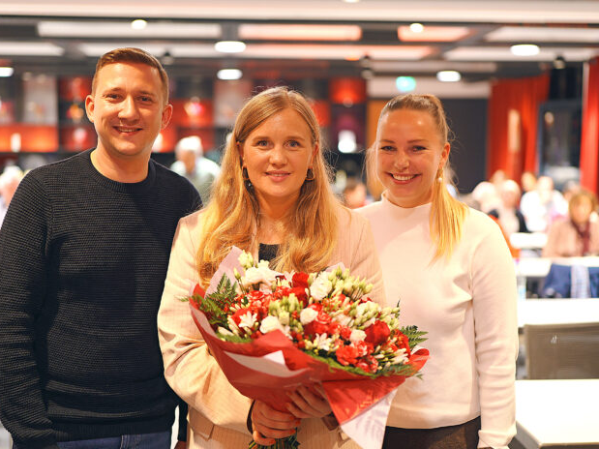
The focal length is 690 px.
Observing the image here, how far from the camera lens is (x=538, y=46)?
8.97 meters

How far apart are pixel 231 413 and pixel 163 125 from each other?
34.8 inches

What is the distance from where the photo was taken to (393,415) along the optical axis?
6.79ft

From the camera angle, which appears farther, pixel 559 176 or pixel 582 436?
pixel 559 176

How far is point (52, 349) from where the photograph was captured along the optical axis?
1.86 meters

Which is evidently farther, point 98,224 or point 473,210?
point 473,210

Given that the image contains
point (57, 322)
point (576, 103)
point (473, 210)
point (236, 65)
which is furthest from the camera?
point (576, 103)

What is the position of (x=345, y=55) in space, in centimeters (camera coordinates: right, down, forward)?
(78, -285, 1171)

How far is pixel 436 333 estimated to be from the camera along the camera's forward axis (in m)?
2.06

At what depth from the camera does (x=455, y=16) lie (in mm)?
8447

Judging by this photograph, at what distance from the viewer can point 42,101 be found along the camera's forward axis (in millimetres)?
12957

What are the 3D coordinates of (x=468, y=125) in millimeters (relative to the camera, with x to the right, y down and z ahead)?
(4166, -2441, 17117)

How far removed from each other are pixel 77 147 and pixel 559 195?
28.3 feet

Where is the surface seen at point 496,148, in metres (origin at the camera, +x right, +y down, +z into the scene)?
(4.62, -1.78, 16.28)

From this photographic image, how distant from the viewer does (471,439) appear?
82.9 inches

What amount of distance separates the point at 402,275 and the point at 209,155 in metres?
11.4

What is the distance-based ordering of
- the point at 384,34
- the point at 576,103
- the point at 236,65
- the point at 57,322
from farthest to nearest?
1. the point at 576,103
2. the point at 236,65
3. the point at 384,34
4. the point at 57,322

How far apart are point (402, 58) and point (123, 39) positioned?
16.5 feet

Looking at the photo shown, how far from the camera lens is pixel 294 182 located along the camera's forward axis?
6.07 ft

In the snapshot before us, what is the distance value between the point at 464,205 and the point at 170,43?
288 inches

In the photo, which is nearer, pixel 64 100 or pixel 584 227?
pixel 584 227

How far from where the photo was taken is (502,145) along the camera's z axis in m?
15.9

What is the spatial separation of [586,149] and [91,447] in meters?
12.2
